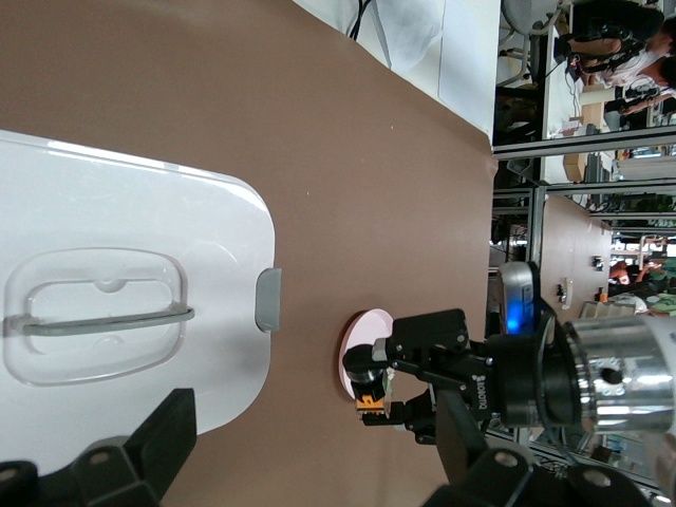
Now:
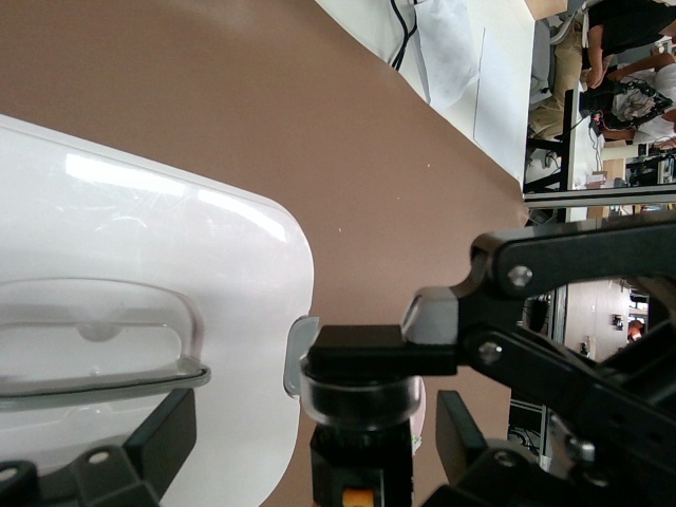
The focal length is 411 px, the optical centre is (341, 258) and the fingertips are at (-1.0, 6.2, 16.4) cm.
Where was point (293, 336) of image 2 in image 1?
[260, 284]
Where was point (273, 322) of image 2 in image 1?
[243, 274]
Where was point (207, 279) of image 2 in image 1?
[187, 243]
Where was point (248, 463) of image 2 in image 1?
[231, 380]
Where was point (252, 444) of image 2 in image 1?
[233, 366]
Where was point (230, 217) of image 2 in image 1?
[201, 194]
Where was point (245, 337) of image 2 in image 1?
[221, 286]
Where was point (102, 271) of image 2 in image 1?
[108, 242]
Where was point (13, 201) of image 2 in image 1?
[40, 196]
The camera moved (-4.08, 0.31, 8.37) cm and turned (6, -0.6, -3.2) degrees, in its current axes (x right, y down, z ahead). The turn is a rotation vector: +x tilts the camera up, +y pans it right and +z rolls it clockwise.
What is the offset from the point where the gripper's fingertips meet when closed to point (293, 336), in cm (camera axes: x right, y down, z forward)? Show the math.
In image 1: (260, 284)
Lens distortion: small
Without the rotation = (260, 284) rotated by (-6, 0.6, 3.2) degrees = (261, 323)
Shift in x = 261 − 293 = -32 px
Pixels from centre = 261 − 341 = -80 px
Depth = (focal length × move right − pixels from centre × move ahead) / shift = (411 × (-4.08) − (-80) × 8.37) / (-32) = (-1676.88 − (-669.6)) / (-32) = -1007.28 / (-32) = 31.5 cm
Right of the camera = (x − centre x) × depth / focal length = (293 − 341) × 31.5 / 411 = -3.7 cm
Down from the camera = (y − centre y) × depth / focal length = (336 − 258) × 31.5 / 411 = 6.0 cm
From the fingertips = (right, down, depth) − fingertips = (-3.7, 6.0, 31.5) − (-1.0, 6.2, 16.4) = (-2.7, -0.2, 15.1) cm
Between the fingers? no
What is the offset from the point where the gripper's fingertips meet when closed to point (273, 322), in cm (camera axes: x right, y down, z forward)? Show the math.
In image 1: (243, 274)
Lens distortion: small
Without the rotation = (243, 274) rotated by (-6, 0.6, 3.2) degrees = (245, 312)
Shift in x = 245 − 273 = -28 px
Pixels from centre = 245 − 341 = -96 px
Depth = (focal length × move right − pixels from centre × move ahead) / shift = (411 × (-4.08) − (-96) × 8.37) / (-28) = (-1676.88 − (-803.52)) / (-28) = -873.36 / (-28) = 31.2 cm
Right of the camera = (x − centre x) × depth / focal length = (273 − 341) × 31.2 / 411 = -5.2 cm
Down from the camera = (y − centre y) × depth / focal length = (322 − 258) × 31.2 / 411 = 4.9 cm
From the fingertips = (right, down, depth) − fingertips = (-5.2, 4.9, 31.2) − (-1.0, 6.2, 16.4) = (-4.2, -1.3, 14.8) cm
Between the fingers? no
